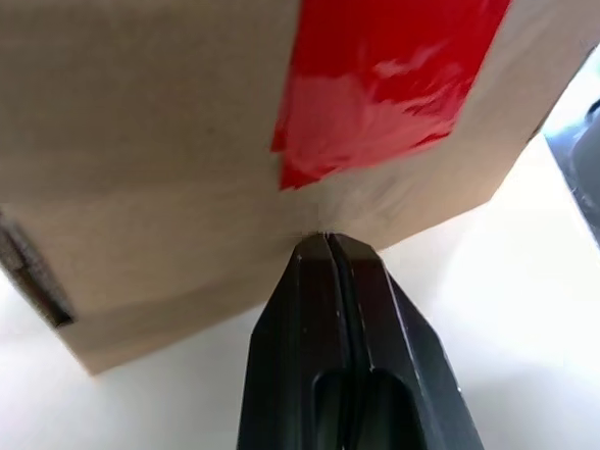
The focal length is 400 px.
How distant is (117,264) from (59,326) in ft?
0.056

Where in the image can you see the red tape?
(384, 65)

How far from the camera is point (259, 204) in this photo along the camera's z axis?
0.238 ft

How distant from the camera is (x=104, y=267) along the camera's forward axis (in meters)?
0.068

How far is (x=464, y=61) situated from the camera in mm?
67

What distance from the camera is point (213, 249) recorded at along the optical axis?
0.077 meters

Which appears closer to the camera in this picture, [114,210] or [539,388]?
[114,210]

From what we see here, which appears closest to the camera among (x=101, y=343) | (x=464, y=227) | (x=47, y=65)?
(x=47, y=65)

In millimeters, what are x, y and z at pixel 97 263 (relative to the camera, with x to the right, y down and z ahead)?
(-33, 6, 66)

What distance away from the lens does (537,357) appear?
0.369 feet

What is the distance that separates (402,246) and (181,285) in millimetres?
72

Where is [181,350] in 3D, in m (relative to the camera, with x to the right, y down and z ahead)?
(-0.029, 0.031, 0.098)

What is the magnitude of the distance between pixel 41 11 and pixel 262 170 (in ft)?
0.119

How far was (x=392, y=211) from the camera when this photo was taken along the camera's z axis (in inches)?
4.13

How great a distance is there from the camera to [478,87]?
0.074 metres

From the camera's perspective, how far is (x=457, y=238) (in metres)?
0.134

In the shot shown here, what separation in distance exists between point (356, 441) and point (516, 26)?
7.5 cm

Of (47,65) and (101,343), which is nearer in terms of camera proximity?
(47,65)
